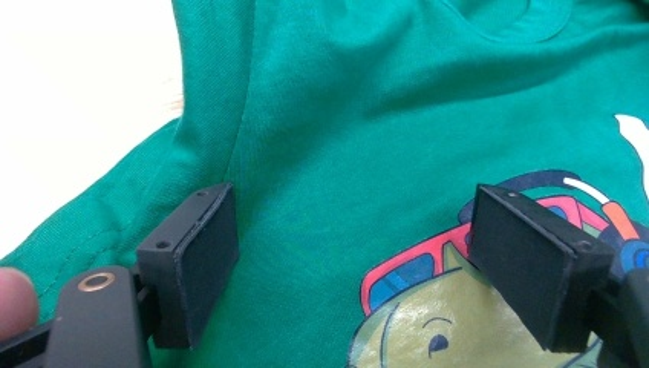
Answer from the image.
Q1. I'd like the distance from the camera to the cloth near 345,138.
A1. ~11.2 cm

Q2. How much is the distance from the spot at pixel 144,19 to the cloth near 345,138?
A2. ~12.5 cm

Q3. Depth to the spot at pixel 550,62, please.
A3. ~13.2 cm

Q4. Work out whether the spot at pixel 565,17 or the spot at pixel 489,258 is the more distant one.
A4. the spot at pixel 565,17

